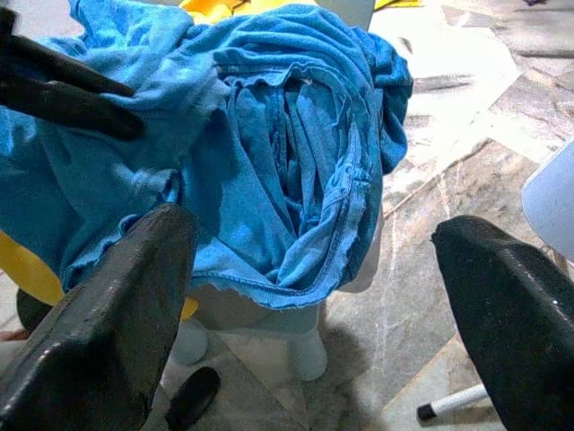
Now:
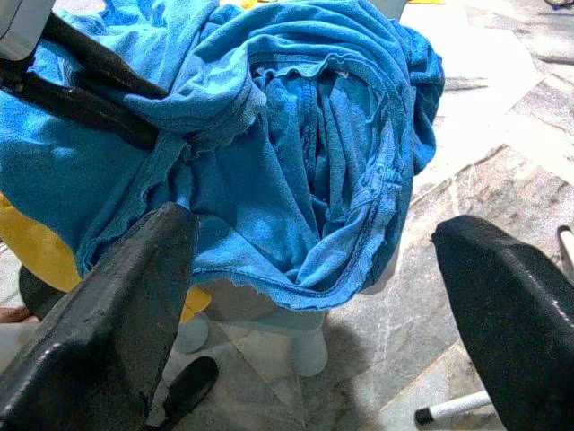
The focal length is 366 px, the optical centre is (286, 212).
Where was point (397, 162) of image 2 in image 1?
[365, 161]
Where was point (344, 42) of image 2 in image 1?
[307, 51]
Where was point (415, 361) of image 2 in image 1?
[414, 358]
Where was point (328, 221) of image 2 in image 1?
[303, 221]
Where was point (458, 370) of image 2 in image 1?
[458, 364]
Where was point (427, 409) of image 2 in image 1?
[429, 404]
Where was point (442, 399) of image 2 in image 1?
[443, 394]
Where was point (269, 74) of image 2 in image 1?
[238, 83]
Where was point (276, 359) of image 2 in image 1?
[277, 365]
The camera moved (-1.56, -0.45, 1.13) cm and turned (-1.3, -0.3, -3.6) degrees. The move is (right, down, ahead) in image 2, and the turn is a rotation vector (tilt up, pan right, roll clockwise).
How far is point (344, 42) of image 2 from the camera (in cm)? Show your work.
In image 1: (307, 51)
Lens distortion: small
Corrected for the turn = (307, 51) rotated by (1.3, 0.3, 3.6) degrees = (320, 43)
Parallax in x = 320 - 344 = -24 px
Pixels from centre = 320 - 286 = 34 px
Depth = (focal length · move right - pixels from centre · move ahead) / parallax = (366 · (-1.56) - 34 · 1.13) / (-24) = (-570.96 - 38.42) / (-24) = -609.38 / (-24) = 25.4 cm
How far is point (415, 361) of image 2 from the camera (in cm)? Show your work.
In image 1: (414, 358)
Lens distortion: small
Corrected for the turn = (414, 358) rotated by (1.3, 0.3, 3.6) degrees = (406, 356)
Parallax in x = 406 - 415 = -9 px, too small to triangulate
Depth by eye ≈ 76.6 cm
